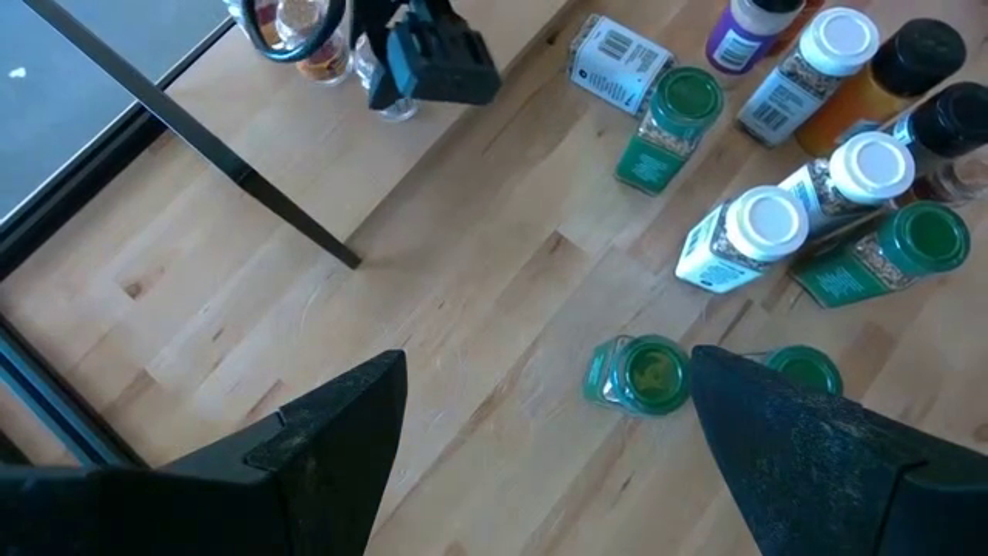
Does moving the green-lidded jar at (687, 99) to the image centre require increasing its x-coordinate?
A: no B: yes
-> A
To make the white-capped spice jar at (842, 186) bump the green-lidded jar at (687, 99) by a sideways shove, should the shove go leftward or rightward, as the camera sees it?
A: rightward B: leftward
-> B
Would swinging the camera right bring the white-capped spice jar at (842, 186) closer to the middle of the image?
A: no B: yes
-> B
